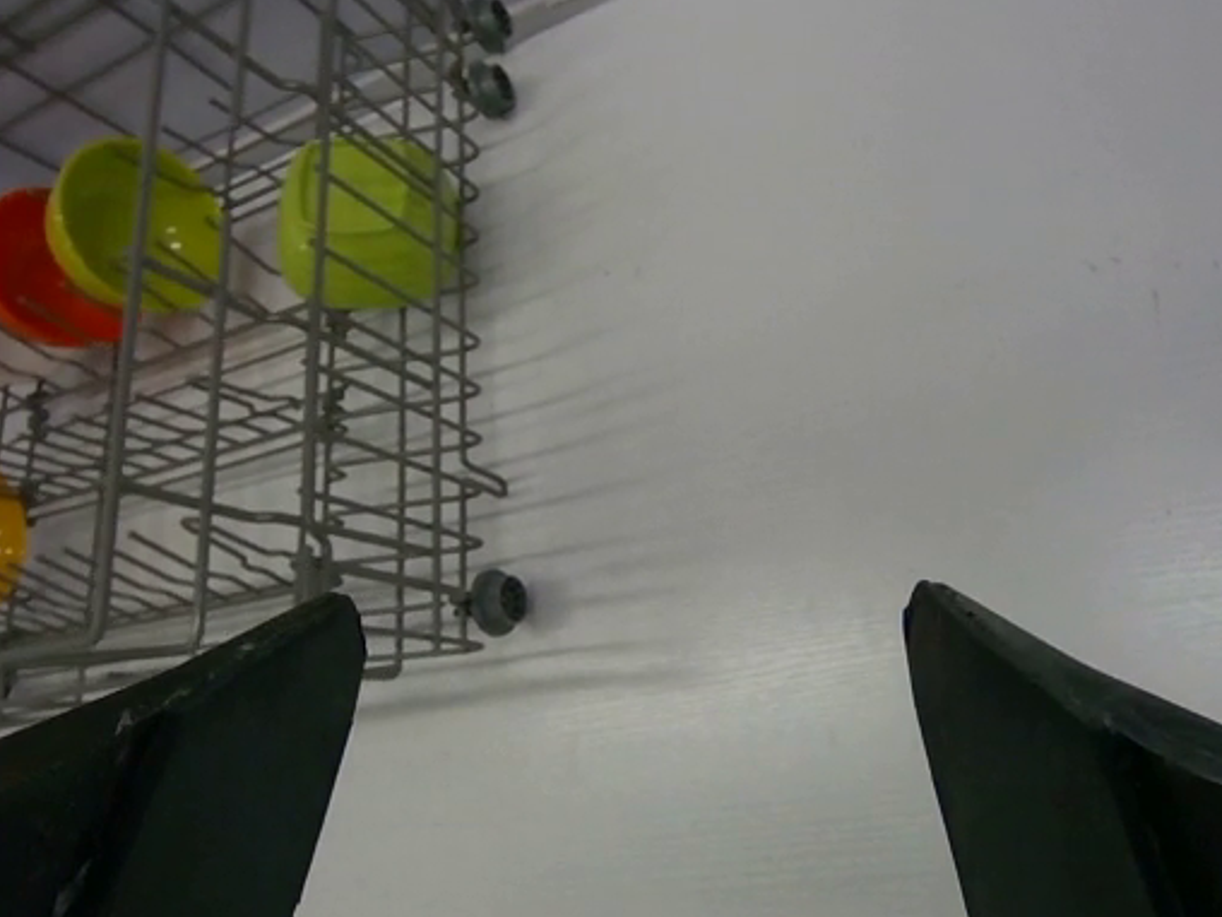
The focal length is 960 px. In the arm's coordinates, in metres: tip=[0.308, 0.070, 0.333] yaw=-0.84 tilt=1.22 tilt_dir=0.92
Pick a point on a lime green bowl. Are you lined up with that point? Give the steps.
Lime green bowl: at (390, 174)
Spot straight below the gripper: (991, 714)
Gap right in the image ≈ -0.266 m
Gap up in the image ≈ 0.292 m
Image right, in the arm's axes = (cos(yaw), sin(yaw)) = (cos(-0.84), sin(-0.84)) = (0.667, -0.745)
Image up, in the arm's axes = (-sin(yaw), cos(yaw)) = (0.745, 0.667)
Move = gap right · image right + gap up · image up = -0.266 · (0.667, -0.745) + 0.292 · (0.745, 0.667) = (0.040, 0.393) m
New position = tip + move = (0.308, 0.070) + (0.040, 0.393) = (0.348, 0.463) m
Distance to move = √(0.040² + 0.393²) = 0.395 m
Lined up (within 0.02 m)? 0.395 ≥ 0.02, so no
